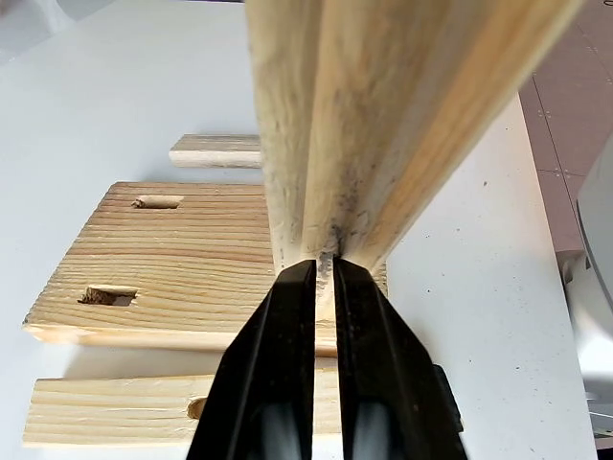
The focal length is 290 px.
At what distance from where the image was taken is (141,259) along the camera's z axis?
20.5 centimetres

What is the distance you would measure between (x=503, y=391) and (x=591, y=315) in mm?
87

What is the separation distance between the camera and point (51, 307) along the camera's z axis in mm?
188

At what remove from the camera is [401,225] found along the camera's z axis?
0.094m

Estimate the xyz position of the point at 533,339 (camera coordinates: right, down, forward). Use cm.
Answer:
(15.5, 6.5, 20.5)

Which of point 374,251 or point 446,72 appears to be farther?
point 374,251

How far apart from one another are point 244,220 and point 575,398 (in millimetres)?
255

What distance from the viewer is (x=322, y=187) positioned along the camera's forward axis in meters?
0.076

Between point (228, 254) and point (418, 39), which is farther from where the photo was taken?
point (228, 254)

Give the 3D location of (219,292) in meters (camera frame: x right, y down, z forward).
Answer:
(-0.062, 0.030, 0.192)

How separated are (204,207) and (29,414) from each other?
16.7 centimetres

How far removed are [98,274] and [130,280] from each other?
0.025m

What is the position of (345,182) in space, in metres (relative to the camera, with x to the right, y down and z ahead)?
(0.008, -0.017, 0.074)

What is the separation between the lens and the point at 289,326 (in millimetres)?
66

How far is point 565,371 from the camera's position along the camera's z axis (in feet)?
0.631

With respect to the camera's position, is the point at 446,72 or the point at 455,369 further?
the point at 455,369

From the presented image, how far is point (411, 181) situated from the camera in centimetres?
7.5

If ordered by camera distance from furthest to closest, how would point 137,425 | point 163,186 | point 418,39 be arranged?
point 163,186, point 137,425, point 418,39

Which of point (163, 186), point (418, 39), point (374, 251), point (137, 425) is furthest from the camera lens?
point (163, 186)

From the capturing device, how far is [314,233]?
9.0 centimetres

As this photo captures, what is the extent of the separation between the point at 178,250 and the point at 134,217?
5.4cm

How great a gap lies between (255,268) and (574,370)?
0.226 meters

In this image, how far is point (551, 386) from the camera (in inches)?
7.35
